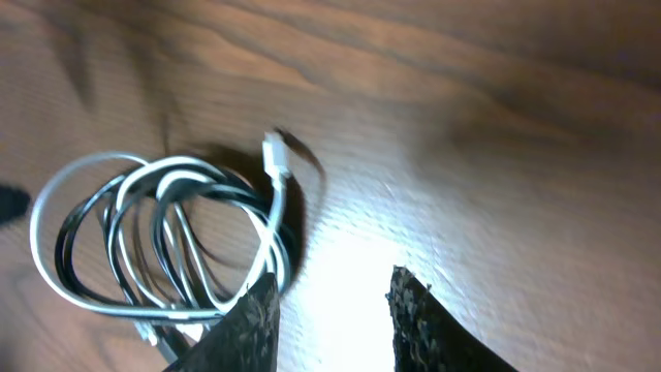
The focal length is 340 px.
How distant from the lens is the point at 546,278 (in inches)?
5.11

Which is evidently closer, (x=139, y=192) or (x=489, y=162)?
(x=489, y=162)

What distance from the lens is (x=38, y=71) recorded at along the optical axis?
23.6cm

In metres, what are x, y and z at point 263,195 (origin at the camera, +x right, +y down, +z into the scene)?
(-0.033, 0.006, 0.176)

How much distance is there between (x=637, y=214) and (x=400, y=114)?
0.091 meters

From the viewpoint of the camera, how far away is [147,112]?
0.658ft

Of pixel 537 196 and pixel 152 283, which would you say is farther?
pixel 152 283

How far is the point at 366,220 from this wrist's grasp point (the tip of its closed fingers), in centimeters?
6.6

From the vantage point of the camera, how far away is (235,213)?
18.7cm

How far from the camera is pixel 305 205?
168mm

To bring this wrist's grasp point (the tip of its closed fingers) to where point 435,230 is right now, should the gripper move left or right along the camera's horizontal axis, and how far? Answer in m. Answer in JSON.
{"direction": "right", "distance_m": 0.047}

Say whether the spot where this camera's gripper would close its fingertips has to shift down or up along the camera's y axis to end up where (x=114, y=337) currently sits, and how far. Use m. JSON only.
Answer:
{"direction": "down", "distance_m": 0.083}

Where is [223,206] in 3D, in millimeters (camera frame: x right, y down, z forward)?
(-59, 12, 189)

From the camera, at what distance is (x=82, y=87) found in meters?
0.221

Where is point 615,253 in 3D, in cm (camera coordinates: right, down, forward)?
(10.4, 2.5, 12.0)

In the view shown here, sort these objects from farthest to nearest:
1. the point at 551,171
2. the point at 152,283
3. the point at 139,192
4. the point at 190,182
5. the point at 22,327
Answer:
the point at 22,327 → the point at 152,283 → the point at 139,192 → the point at 190,182 → the point at 551,171

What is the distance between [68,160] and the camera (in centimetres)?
24.1

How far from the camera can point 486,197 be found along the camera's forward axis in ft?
0.439

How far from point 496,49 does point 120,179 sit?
0.217 metres

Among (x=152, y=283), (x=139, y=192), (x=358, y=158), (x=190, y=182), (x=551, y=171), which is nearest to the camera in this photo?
(x=551, y=171)

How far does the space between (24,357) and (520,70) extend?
46.4cm

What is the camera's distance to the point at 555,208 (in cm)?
12.5

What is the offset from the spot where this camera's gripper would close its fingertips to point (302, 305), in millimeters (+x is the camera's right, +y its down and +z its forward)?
(-13, 30, 84)

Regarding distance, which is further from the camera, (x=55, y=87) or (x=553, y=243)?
(x=55, y=87)

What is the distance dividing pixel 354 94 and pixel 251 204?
0.237 feet

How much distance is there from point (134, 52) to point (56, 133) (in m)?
0.103

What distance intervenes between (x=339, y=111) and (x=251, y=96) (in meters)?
0.048
